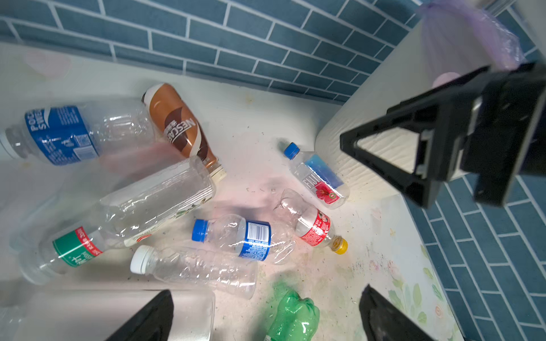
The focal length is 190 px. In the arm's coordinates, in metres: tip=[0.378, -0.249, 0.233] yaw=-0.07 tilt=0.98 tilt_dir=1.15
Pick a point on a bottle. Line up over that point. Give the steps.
Bottle: pixel (179, 264)
Spot straight below the gripper: (192, 286)
Offset right in the picture ≈ -0.024 m
Offset up in the picture ≈ 0.026 m
Picture right, in the arm's axes = (cos(yaw), sin(yaw)) = (cos(-0.07), sin(-0.07)) = (0.998, -0.070)
Picture up, in the arm's axes = (-sin(yaw), cos(yaw)) = (0.070, 0.998)
Move = offset right · picture right + offset up · picture up = -0.024 · (0.998, -0.070) + 0.026 · (0.070, 0.998) = (-0.022, 0.028) m
Target = tip + move = (0.378, -0.249) + (-0.022, 0.028) = (0.356, -0.221) m
Distance to move = √((-0.022)² + 0.028²) = 0.036 m
Lined up before moving (within 0.02 m)? 0.036 ≥ 0.02, so no
